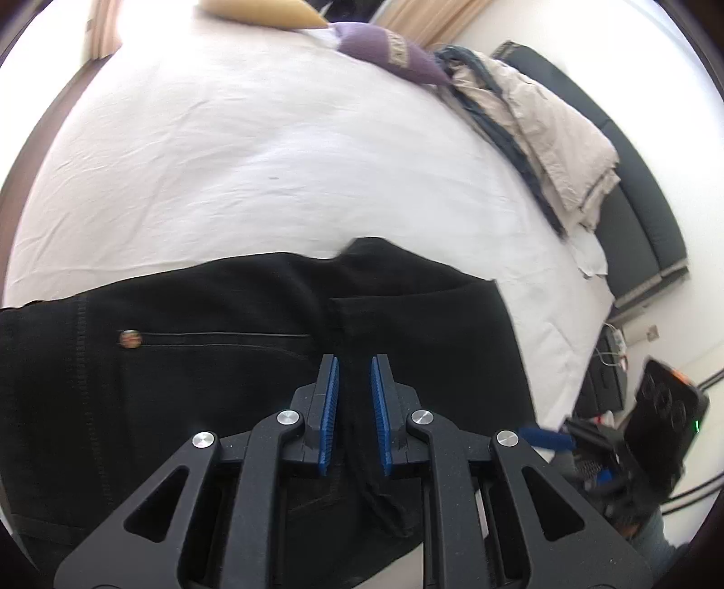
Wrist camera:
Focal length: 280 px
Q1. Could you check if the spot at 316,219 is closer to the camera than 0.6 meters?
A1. yes

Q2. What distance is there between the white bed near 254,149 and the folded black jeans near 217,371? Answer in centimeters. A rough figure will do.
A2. 25 centimeters

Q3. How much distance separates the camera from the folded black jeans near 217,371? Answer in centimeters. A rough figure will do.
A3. 17 centimeters

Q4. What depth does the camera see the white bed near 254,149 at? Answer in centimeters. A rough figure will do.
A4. 28 centimeters

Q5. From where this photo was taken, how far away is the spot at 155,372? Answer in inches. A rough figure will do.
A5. 6 inches

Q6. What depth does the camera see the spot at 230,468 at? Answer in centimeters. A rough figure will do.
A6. 6 centimeters

